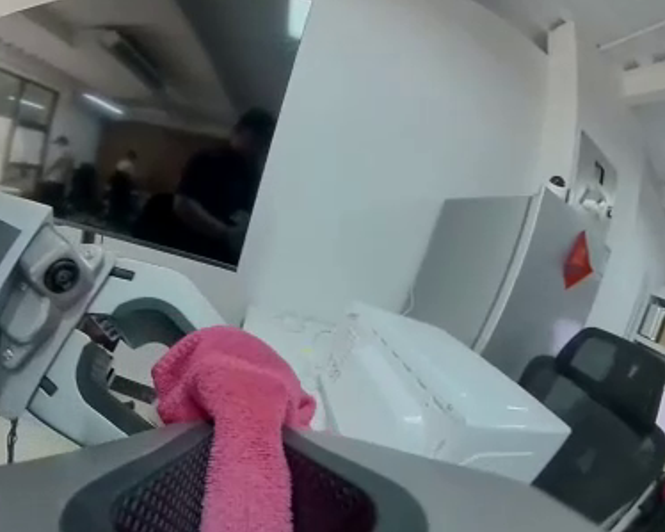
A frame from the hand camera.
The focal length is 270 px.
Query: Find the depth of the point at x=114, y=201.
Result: 49.6 centimeters.
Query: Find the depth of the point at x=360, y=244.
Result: 122.9 centimeters.
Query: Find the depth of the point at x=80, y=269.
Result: 8.8 centimeters.
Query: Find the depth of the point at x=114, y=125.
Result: 45.4 centimeters.
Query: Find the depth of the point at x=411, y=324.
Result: 66.4 centimeters.
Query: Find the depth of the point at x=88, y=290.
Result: 9.5 centimeters.
